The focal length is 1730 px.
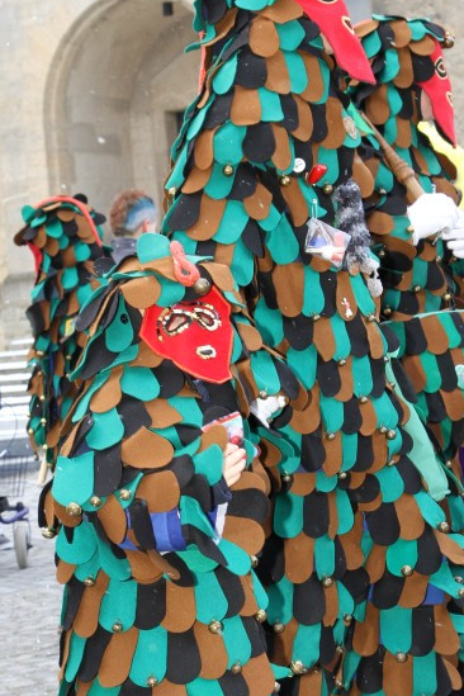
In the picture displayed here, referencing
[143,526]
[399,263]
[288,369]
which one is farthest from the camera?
[399,263]

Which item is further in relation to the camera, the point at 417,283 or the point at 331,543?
the point at 417,283

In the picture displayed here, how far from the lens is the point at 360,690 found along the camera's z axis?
13.0 feet

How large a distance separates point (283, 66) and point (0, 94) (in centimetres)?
2570

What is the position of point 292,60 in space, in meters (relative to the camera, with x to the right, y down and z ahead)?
(0.14, -0.65, 3.92)

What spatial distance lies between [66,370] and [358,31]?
10.4 feet

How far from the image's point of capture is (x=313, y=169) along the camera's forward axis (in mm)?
3960

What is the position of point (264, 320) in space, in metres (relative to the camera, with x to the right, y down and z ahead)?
(0.07, -0.06, 3.89)

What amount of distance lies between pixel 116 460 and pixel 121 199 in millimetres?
5849

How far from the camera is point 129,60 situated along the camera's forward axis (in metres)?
30.1

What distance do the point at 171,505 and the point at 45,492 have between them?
49 cm

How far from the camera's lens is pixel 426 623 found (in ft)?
13.1

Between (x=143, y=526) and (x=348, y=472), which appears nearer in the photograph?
(x=143, y=526)

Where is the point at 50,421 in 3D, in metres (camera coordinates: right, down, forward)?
(-0.85, 0.34, 8.10)

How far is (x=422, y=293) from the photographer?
5.04m

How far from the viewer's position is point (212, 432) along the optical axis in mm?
3181

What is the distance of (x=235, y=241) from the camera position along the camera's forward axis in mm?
3823

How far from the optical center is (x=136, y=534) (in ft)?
10.2

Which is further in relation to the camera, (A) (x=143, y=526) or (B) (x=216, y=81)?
(B) (x=216, y=81)

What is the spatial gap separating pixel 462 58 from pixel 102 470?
72.0 feet

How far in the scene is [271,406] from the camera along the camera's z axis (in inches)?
142

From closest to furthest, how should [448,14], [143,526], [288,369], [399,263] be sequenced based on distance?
[143,526] → [288,369] → [399,263] → [448,14]

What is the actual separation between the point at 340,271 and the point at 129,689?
1174mm
